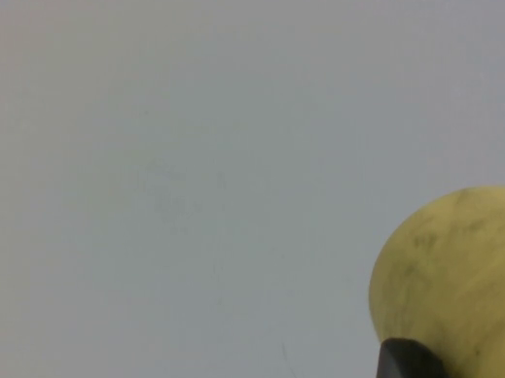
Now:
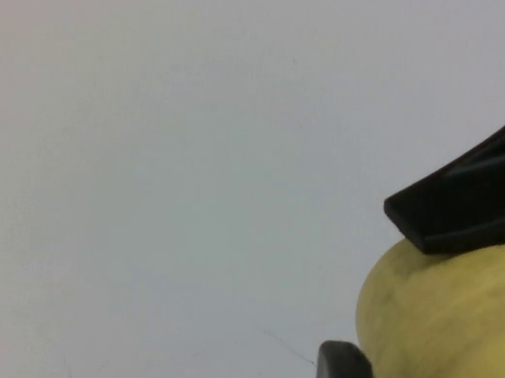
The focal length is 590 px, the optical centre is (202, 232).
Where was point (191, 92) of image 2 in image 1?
[48, 162]
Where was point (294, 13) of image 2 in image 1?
[130, 67]
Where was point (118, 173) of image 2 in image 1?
out of view
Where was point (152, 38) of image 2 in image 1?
out of view
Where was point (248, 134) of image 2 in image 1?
[116, 190]
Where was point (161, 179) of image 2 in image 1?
[39, 253]
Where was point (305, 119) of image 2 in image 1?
[167, 163]
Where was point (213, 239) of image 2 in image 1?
[108, 299]
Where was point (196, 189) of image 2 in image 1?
[78, 255]
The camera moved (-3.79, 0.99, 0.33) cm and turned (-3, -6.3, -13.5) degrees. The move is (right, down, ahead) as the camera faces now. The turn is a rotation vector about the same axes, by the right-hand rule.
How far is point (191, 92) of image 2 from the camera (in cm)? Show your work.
In image 1: (48, 162)
Lens distortion: small
Without the rotation = (48, 162) rotated by (3, 6.3, 13.5) degrees = (138, 106)
Parallax in x = 138 - 191 = -53 px
Pixels from centre = 138 - 202 = -64 px
Depth = (focal length * move right - pixels from centre * move ahead) / parallax = (590 * (-3.79) - (-64) * 0.33) / (-53) = (-2236.1 - (-21.12)) / (-53) = -2214.98 / (-53) = 41.8 cm
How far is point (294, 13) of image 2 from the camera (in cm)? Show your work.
In image 1: (130, 67)
Lens distortion: small
Without the rotation = (130, 67) rotated by (3, 6.3, 13.5) degrees = (239, 29)
Parallax in x = 239 - 294 = -55 px
Pixels from centre = 239 - 202 = 37 px
Depth = (focal length * move right - pixels from centre * move ahead) / parallax = (590 * (-3.79) - 37 * 0.33) / (-55) = (-2236.1 - 12.21) / (-55) = -2248.31 / (-55) = 40.9 cm
